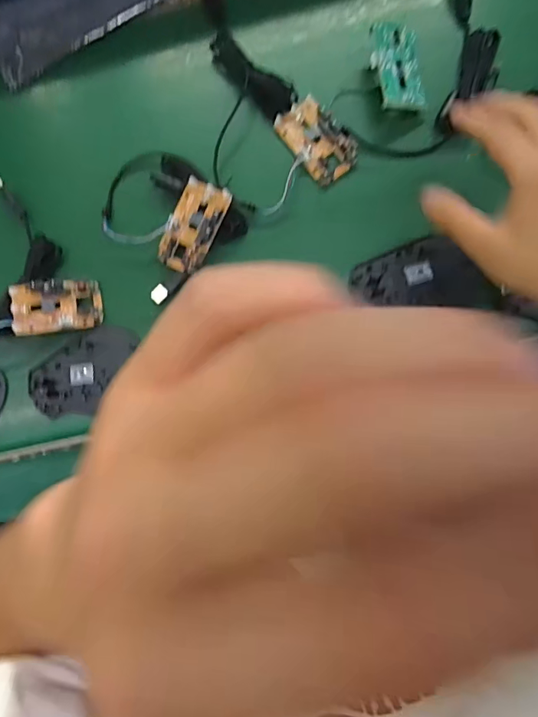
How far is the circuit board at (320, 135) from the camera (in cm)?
43.4
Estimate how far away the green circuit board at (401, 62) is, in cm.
42.6
